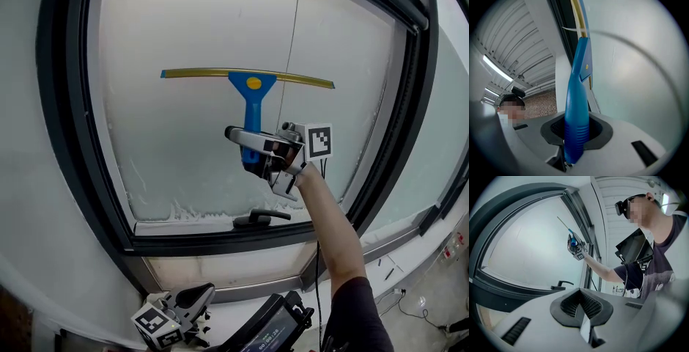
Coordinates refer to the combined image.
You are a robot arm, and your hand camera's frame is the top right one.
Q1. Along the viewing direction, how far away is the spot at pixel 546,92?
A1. 1863mm

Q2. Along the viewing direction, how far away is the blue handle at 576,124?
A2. 62mm

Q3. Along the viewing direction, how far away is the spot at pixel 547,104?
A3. 1660mm

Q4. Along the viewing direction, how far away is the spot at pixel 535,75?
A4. 1526mm

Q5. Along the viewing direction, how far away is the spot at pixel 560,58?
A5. 804mm

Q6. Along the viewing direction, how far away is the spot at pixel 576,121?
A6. 63mm

